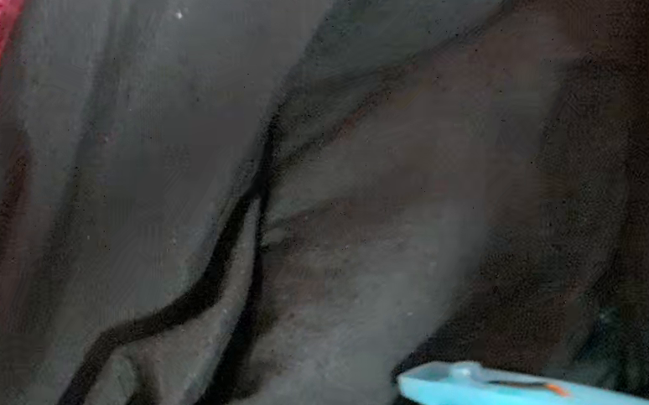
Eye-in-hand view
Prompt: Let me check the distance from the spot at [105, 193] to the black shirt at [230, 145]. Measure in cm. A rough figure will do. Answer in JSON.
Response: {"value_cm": 3}

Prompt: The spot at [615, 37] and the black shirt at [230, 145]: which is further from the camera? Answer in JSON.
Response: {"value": "spot at [615, 37]"}

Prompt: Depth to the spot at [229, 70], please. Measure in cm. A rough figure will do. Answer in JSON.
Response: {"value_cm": 14}

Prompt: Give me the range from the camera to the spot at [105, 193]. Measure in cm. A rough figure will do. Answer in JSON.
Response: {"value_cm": 12}

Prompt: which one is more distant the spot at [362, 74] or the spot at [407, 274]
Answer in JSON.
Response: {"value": "spot at [362, 74]"}

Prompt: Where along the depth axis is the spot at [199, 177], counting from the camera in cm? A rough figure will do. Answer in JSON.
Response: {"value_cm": 13}

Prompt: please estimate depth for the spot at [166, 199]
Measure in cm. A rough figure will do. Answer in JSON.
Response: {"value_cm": 12}

